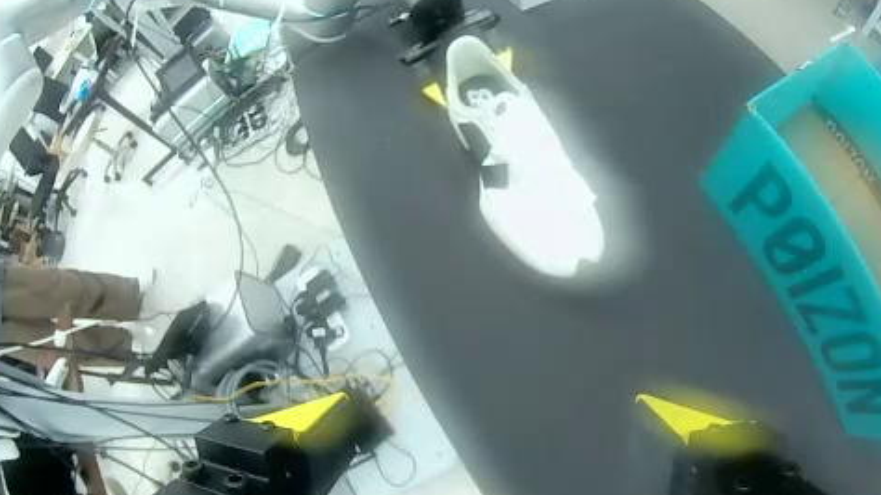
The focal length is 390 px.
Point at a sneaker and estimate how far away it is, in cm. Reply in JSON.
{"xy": [519, 162], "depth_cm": 37.4}
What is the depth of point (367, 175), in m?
0.494
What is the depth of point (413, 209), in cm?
47.0
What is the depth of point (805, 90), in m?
0.365
